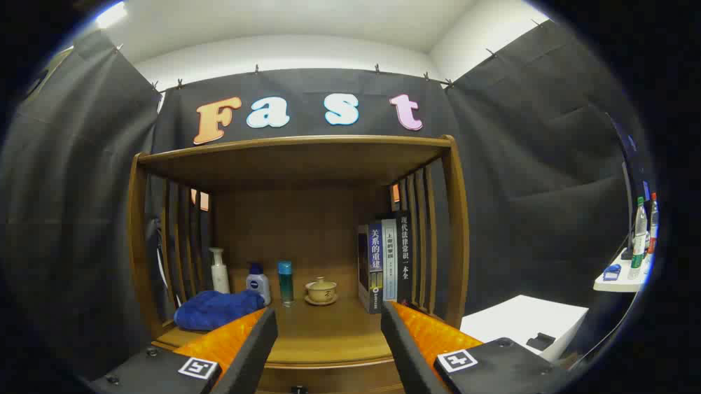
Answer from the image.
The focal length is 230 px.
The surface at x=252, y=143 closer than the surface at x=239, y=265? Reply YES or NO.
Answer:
YES
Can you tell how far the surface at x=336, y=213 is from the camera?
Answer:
27.2 inches
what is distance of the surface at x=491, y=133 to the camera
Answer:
49.3 inches
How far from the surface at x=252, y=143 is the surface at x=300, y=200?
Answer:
14.3 inches
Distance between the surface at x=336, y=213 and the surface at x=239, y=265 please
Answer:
14.0 inches
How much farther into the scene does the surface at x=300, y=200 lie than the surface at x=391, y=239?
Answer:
6.3 inches
